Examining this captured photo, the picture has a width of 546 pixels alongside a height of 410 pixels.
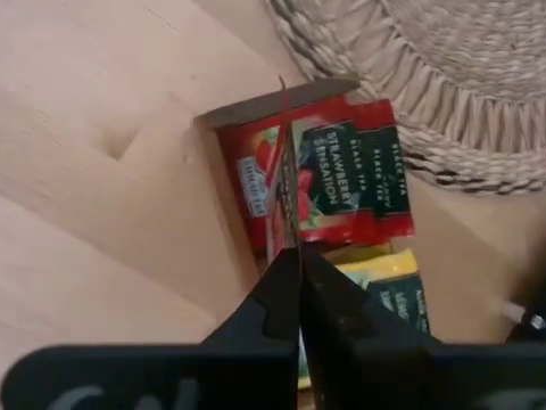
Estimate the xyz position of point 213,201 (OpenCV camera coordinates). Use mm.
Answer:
(-35, -2, 215)

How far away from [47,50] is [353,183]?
16.7cm

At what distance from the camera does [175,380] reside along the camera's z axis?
3.6 cm

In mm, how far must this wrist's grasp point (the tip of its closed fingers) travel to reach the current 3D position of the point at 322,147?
71

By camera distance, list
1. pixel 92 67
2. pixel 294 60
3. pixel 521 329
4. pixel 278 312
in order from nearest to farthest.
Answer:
pixel 278 312, pixel 92 67, pixel 294 60, pixel 521 329

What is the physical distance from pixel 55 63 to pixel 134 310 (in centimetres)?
13.9

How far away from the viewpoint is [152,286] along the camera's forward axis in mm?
213

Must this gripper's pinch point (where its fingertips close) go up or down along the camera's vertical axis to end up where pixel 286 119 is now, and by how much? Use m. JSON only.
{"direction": "up", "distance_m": 0.056}

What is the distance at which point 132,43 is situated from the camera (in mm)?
196

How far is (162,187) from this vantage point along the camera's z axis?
0.682ft

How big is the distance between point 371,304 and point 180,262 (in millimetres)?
162

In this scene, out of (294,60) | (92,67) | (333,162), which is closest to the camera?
(333,162)

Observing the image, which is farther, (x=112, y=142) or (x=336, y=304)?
(x=112, y=142)

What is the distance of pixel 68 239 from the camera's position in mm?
199

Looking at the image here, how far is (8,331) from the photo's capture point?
0.196 meters

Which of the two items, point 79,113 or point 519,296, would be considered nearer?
point 79,113

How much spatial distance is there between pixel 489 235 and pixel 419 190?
0.068 metres

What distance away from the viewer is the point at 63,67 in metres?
0.189

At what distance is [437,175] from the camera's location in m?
0.244

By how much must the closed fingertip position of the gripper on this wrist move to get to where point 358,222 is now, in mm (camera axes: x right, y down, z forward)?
(30, -11, 62)

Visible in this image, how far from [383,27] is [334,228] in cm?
13.3

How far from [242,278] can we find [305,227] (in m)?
0.066

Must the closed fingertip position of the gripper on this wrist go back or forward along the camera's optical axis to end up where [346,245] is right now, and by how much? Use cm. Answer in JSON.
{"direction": "forward", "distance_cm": 6.5}

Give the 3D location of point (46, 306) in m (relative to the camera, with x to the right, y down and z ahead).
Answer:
(-0.124, 0.056, 0.200)

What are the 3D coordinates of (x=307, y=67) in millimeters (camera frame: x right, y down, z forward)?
(20, -80, 218)

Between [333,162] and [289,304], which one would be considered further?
[333,162]

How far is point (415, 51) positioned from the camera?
0.755 feet
